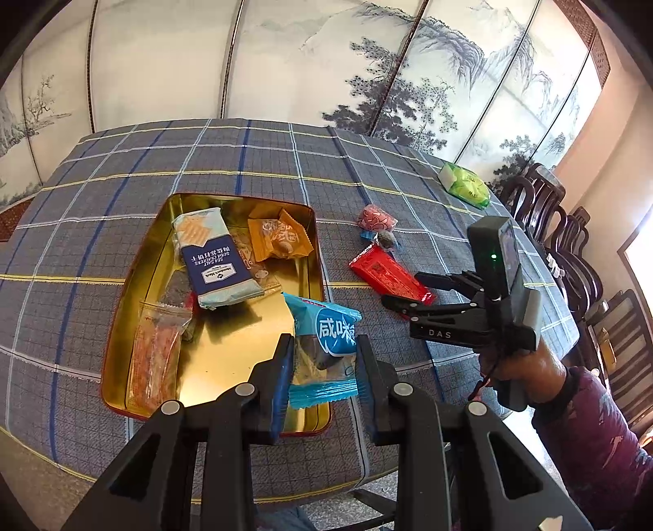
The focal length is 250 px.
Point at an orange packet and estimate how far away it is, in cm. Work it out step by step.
Location: (280, 239)
Edge pixels: (250, 235), (305, 231)
Span in pixels = sqrt((305 - 250)^2 + (235 - 231)^2) = 55 px
Real span: about 6.4 cm
Distance from the camera = focal length * real span / span in pixels = 250 * 6.4 / 55 = 29.1 cm
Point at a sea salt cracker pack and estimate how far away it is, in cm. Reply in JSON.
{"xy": [212, 257], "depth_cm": 21.7}
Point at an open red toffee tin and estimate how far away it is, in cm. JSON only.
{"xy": [123, 315], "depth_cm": 15.9}
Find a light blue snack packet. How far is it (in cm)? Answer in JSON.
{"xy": [327, 347], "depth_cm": 11.4}
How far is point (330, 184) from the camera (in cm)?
41.9
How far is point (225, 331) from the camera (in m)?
0.222
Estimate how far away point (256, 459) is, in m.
0.162
